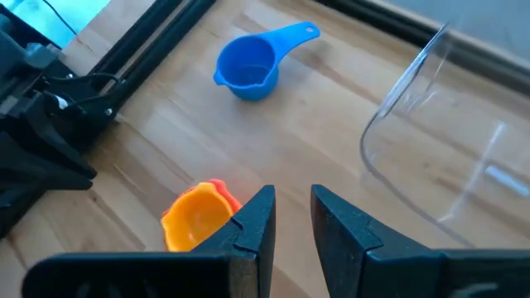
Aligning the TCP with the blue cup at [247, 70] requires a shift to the left.
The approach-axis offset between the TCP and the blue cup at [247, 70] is 28.6 cm.
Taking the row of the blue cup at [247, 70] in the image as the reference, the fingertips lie below it.
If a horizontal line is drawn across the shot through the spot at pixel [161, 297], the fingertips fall above it.
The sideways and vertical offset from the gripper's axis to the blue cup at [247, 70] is 4.3 cm left and 2.8 cm up.
